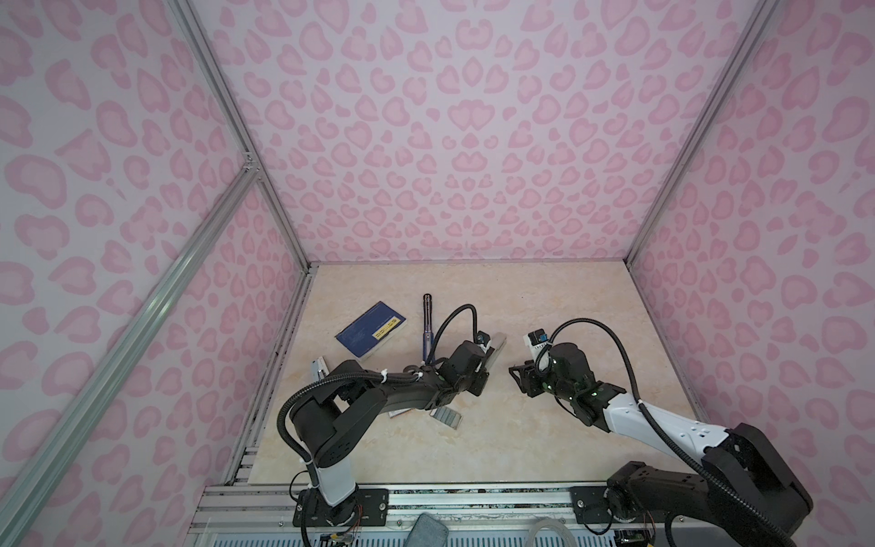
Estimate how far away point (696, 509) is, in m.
0.510
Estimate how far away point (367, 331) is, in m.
1.031
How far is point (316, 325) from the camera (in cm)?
106.2
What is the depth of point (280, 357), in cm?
101.0
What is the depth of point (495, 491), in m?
0.780
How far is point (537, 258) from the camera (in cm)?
125.5
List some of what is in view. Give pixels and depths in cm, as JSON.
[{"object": "aluminium diagonal frame bar", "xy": [245, 180], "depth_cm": 87.6}]
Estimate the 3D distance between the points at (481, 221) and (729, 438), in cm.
84.7
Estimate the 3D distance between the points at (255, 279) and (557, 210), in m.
0.947
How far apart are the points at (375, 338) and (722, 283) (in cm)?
94.7
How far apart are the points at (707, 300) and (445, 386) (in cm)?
76.7
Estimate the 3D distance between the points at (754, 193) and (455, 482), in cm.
95.4
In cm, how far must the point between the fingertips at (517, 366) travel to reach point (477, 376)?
12.2
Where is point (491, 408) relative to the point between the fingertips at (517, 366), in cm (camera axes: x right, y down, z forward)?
-6.6, 11.1, 1.2
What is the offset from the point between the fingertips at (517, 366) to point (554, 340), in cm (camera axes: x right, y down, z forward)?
6.0, -8.4, -11.5
